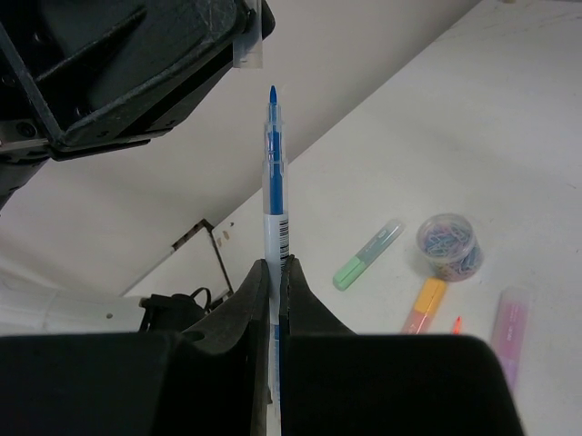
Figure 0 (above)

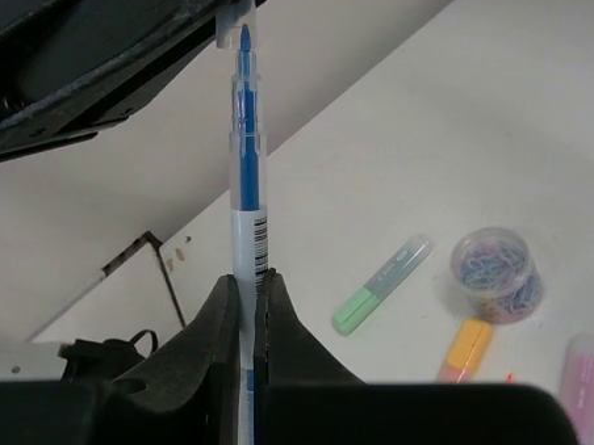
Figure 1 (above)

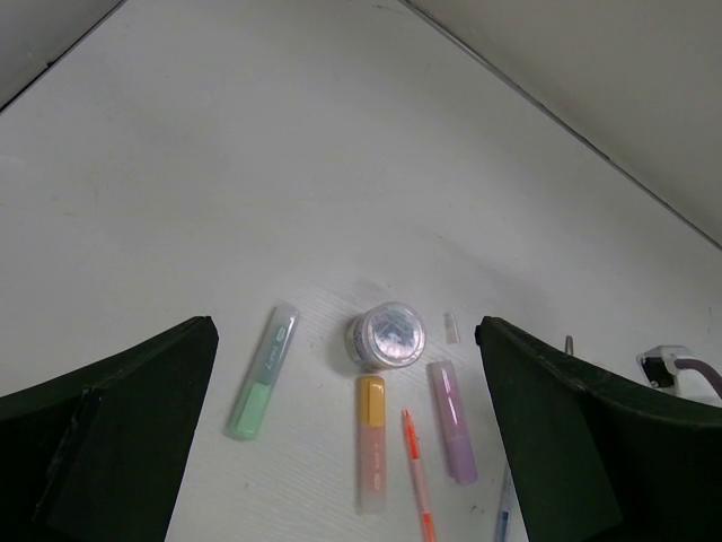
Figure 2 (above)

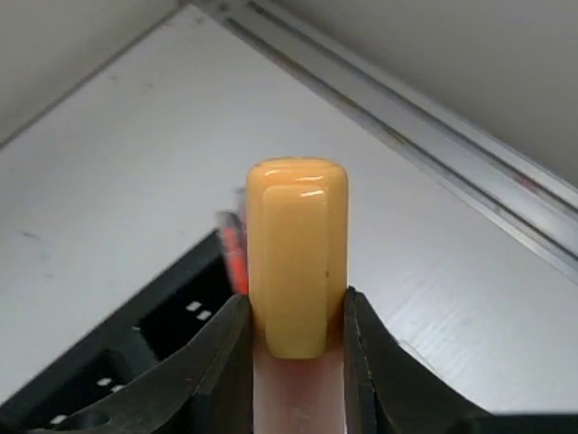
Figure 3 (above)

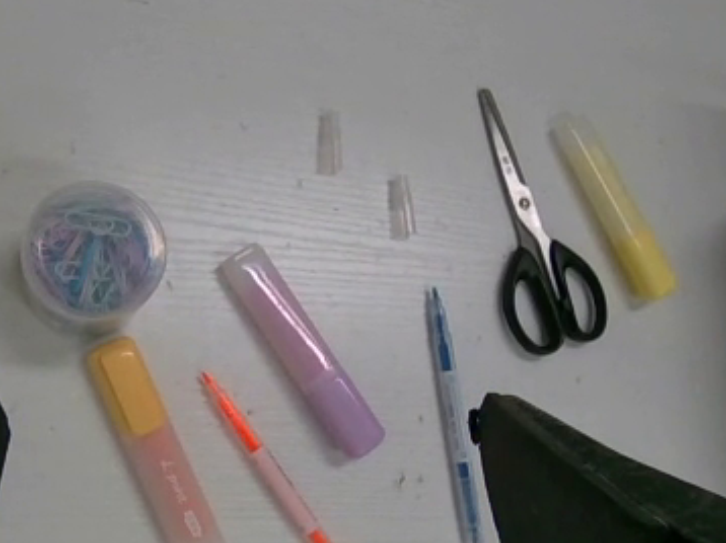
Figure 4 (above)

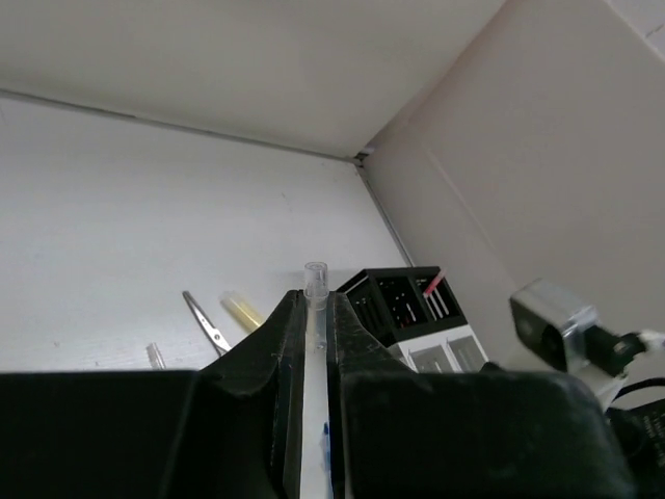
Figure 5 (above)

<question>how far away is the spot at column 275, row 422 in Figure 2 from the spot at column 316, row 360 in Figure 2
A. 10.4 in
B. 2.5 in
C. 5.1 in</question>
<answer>B</answer>
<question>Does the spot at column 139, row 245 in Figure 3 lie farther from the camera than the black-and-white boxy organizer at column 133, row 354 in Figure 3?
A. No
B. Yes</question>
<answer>B</answer>
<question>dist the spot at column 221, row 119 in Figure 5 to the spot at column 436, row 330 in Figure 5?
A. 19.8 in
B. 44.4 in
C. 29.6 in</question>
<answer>A</answer>
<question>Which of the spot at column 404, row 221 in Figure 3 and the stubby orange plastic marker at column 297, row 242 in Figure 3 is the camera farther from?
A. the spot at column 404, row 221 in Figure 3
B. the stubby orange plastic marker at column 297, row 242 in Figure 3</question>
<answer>A</answer>
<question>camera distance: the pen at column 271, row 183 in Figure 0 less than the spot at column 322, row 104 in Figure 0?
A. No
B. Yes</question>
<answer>B</answer>
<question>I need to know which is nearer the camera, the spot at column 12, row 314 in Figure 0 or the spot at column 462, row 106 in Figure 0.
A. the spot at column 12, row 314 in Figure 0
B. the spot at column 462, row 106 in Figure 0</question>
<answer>A</answer>
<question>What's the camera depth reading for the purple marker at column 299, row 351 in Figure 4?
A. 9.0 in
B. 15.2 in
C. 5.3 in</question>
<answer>B</answer>
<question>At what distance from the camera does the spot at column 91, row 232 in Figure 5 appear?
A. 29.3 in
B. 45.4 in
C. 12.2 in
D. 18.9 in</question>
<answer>D</answer>
